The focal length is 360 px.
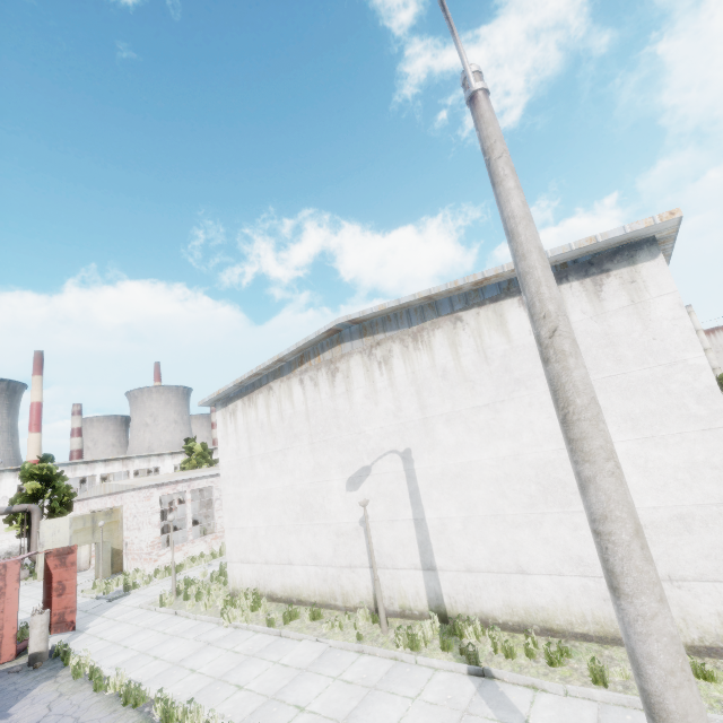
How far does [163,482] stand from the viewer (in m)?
22.7

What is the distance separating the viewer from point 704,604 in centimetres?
668

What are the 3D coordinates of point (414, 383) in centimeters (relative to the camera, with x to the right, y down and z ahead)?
(155, 65, 1067)

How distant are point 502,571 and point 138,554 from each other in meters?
22.5

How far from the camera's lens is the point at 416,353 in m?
10.7

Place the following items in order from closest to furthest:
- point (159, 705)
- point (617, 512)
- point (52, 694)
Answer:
point (617, 512), point (159, 705), point (52, 694)

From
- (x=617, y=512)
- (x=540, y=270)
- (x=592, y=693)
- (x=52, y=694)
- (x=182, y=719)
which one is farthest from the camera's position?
(x=52, y=694)

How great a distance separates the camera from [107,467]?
4947 cm

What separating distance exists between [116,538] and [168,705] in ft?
64.3

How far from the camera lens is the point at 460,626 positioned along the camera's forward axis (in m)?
8.78

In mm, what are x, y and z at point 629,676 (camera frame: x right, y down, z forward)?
(4749, 5569, 6398)

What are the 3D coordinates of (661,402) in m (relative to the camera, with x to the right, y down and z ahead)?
(6.08, 0.84, 7.32)

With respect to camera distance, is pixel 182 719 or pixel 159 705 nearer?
pixel 182 719

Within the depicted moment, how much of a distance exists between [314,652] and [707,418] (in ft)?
33.6

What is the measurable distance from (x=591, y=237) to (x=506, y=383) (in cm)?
372

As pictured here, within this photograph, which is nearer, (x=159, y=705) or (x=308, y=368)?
(x=159, y=705)

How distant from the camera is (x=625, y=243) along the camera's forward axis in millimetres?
7922

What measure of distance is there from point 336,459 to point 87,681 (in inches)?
348

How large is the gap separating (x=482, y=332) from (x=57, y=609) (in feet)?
61.2

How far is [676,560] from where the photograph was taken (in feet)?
22.9

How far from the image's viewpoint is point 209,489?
92.4ft

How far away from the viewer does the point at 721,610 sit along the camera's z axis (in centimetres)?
655
